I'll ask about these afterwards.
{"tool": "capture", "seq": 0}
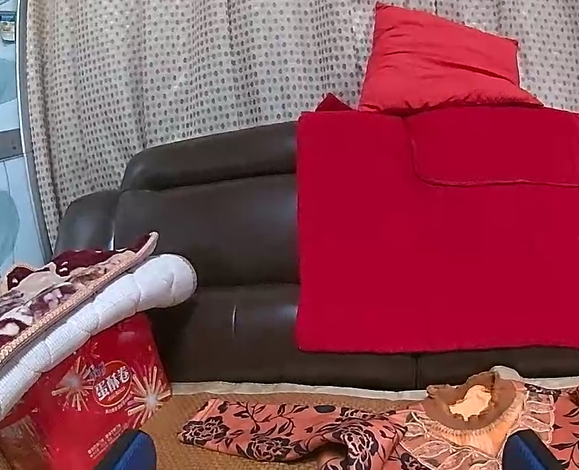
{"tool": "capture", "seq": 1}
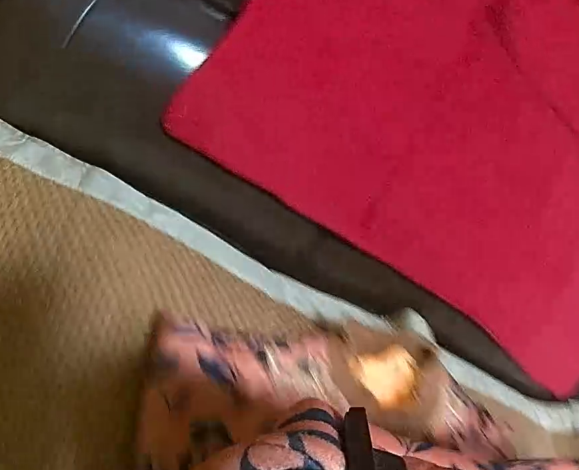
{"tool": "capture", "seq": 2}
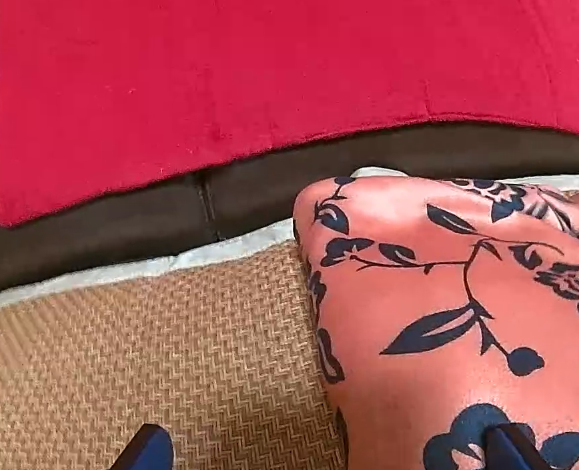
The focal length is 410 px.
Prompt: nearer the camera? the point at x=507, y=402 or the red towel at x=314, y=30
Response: Going with the point at x=507, y=402.

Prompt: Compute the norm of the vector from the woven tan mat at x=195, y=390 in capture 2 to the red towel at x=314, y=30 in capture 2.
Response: Approximately 14.4 in.

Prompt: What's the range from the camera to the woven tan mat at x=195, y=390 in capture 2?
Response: 9.1 in.

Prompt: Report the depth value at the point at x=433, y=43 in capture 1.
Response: Maybe 16.3 in.

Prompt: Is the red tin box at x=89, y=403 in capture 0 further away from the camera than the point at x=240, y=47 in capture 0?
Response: No

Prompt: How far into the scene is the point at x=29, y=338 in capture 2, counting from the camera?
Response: 11.6 in, roughly.

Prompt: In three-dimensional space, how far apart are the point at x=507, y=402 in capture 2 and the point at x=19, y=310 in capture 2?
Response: About 15.9 in.

